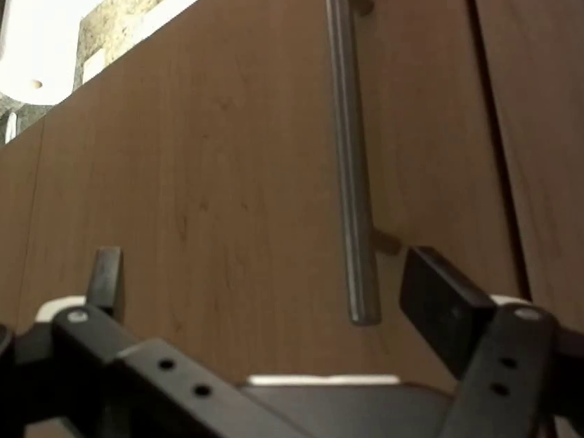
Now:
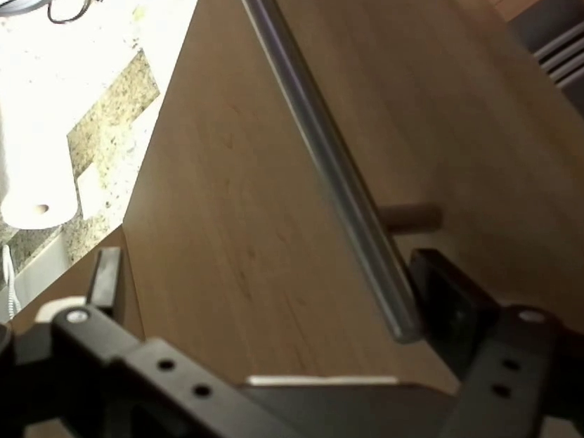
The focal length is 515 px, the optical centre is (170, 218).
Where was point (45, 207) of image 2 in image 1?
[39, 84]
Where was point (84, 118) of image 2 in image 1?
[106, 0]
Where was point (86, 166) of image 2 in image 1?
[95, 51]
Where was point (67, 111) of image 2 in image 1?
out of view
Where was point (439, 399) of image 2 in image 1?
on the gripper
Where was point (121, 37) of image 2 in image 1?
out of view
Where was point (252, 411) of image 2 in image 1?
on the gripper
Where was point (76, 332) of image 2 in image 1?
on the gripper
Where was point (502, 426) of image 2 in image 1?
on the gripper
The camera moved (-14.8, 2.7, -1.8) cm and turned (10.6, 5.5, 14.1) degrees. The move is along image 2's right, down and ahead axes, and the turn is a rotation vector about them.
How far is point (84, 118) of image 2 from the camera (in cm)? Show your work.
In image 1: (106, 0)
Lens distortion: small
With the camera's turn undone = (106, 0) rotated by (-10.6, -5.5, -14.1) degrees = (22, 128)
Disparity in x = 22 − 84 = -62 px
Pixels from centre = 22 − 170 = -148 px
Depth = (focal length × move right − pixels from centre × move ahead) / disparity = (515 × (-14.8) − (-148) × (-1.8)) / (-62) = (-7622 − 266.4) / (-62) = -7888.4 / (-62) = 127.2 cm
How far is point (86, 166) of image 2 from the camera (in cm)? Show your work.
In image 1: (95, 51)
Lens distortion: small
With the camera's turn undone = (95, 51) rotated by (-10.6, -5.5, -14.1) degrees = (21, 177)
Disparity in x = 21 − 86 = -65 px
Pixels from centre = 21 − 170 = -149 px
Depth = (focal length × move right − pixels from centre × move ahead) / disparity = (515 × (-14.8) − (-149) × (-1.8)) / (-65) = (-7622 − 268.2) / (-65) = -7890.2 / (-65) = 121.4 cm
